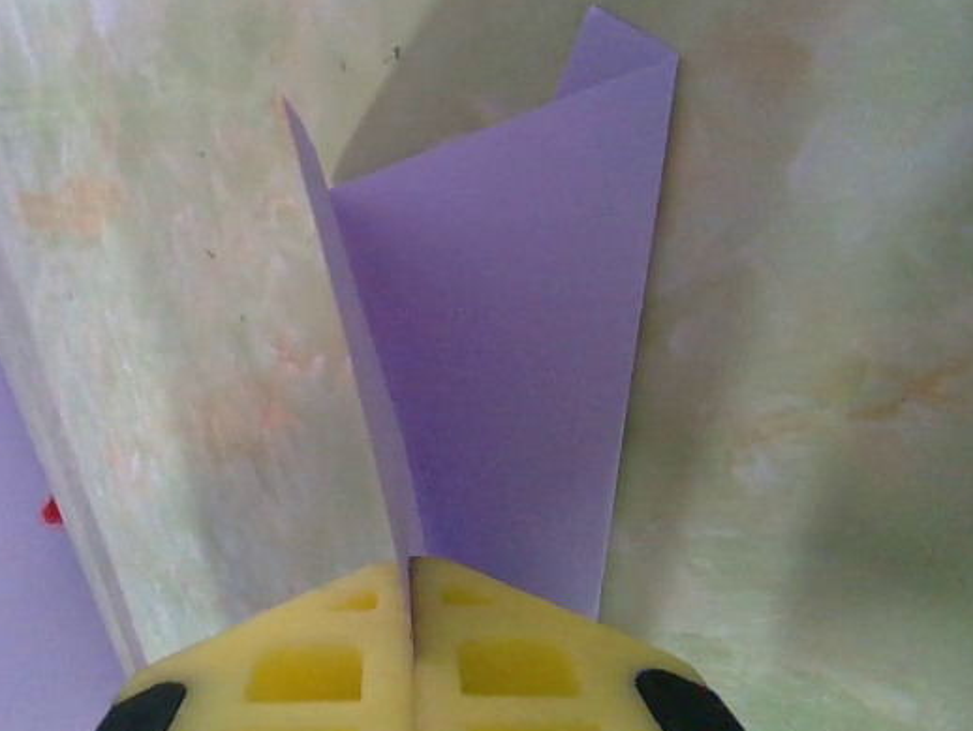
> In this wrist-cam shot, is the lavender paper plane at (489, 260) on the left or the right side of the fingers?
For the lavender paper plane at (489, 260), it's right.
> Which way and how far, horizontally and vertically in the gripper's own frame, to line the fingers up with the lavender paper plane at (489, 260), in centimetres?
It's 1.4 cm to the right and 2.6 cm up in the gripper's frame.
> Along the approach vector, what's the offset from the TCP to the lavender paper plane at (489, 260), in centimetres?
Looks like 5.1 cm.
